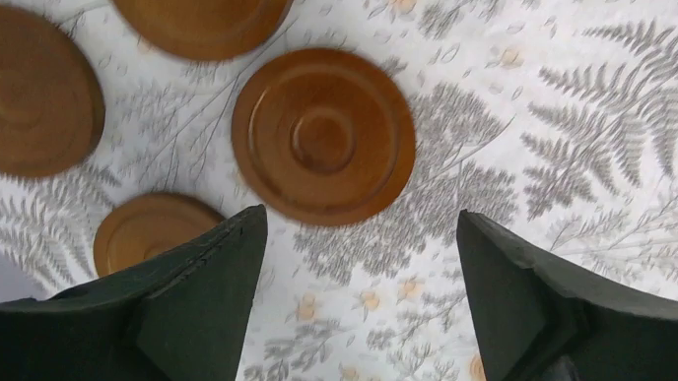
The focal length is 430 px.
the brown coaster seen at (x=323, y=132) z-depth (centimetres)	24.8
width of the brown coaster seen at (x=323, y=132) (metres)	0.108
